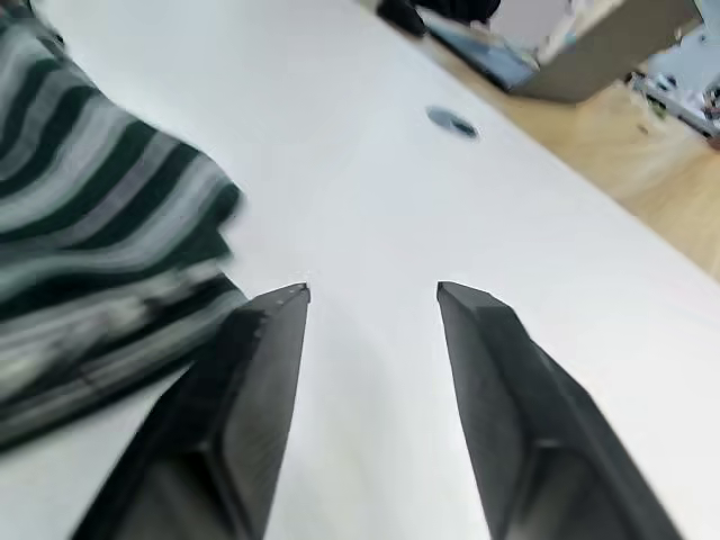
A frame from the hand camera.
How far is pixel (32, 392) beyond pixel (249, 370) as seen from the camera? Roughly 3.9 cm.
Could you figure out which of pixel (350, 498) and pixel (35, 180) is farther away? My answer is pixel (35, 180).
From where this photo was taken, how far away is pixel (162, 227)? It's roughly 15.4 cm from the lens.
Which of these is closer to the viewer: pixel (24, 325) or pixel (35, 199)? Pixel (24, 325).
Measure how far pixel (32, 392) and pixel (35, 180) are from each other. I get 10.0 cm.
